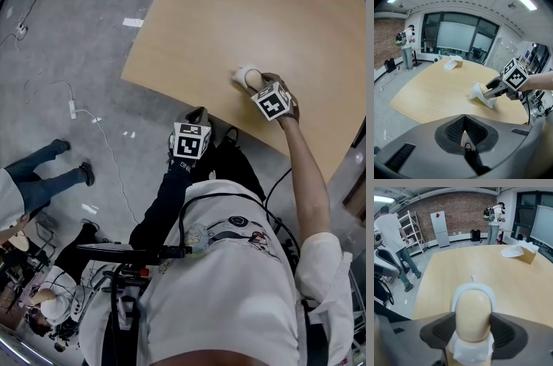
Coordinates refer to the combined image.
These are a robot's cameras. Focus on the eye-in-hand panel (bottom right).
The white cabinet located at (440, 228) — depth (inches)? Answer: It's roughly 57.0 inches from the lens.
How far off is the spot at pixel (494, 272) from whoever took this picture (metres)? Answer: Maybe 0.169 metres.
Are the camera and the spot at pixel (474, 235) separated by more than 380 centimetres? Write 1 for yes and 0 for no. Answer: 0
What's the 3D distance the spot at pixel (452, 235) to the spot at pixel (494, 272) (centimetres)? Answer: I get 225.4 centimetres.
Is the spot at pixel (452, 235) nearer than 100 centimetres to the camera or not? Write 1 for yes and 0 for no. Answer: 0
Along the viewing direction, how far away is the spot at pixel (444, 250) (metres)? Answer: I'd say 1.764 metres.
